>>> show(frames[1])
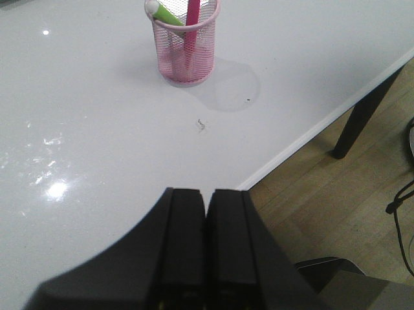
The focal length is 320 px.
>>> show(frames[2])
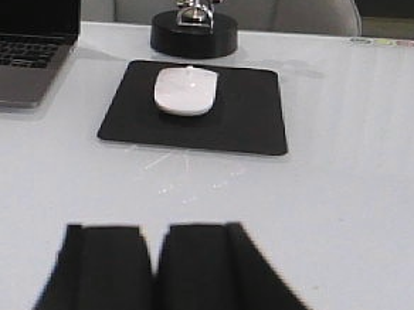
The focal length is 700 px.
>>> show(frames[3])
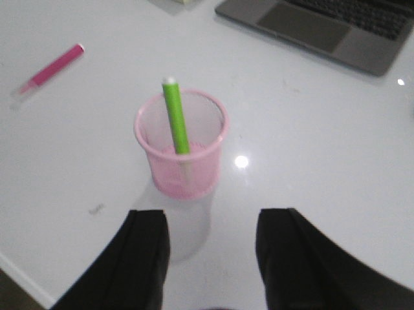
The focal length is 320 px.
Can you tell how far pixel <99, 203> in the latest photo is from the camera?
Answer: 36.2 cm.
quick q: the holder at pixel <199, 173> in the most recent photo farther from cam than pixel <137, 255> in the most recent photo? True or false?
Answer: True.
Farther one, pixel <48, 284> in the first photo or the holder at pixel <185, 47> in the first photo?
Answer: The holder at pixel <185, 47> in the first photo.
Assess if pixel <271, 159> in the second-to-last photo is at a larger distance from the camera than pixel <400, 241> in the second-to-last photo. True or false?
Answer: True.
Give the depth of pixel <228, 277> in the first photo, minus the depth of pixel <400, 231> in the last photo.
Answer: -27.2 cm.
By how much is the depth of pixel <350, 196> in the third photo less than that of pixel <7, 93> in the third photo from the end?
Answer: 6.1 cm.
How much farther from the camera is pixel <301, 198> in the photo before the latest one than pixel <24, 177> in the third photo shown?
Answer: 14.9 cm.
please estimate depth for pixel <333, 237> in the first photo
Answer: 107.6 cm.
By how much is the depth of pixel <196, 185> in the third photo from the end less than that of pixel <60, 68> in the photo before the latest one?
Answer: 34.8 cm.
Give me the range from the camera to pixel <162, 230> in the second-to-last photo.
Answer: 48.0 cm.
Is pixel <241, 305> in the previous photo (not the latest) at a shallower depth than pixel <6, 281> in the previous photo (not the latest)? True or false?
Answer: True.
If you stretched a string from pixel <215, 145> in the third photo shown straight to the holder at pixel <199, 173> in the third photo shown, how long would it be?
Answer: 4.5 cm.
